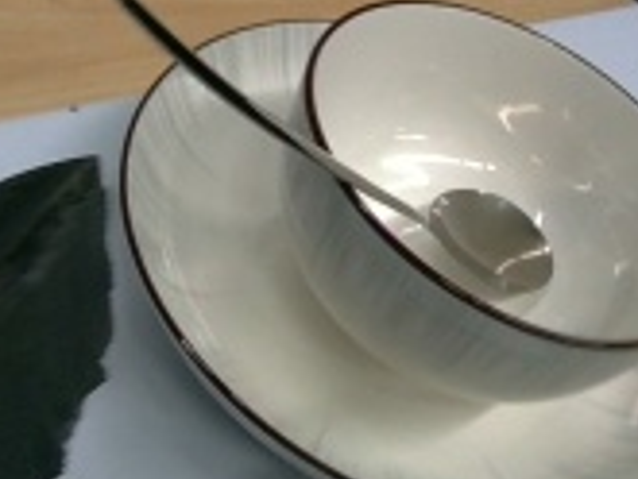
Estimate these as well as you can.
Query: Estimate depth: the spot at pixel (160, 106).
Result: Approximately 23.5cm.
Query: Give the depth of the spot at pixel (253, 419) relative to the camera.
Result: Estimated at 18.0cm.
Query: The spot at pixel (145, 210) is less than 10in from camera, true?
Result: Yep.
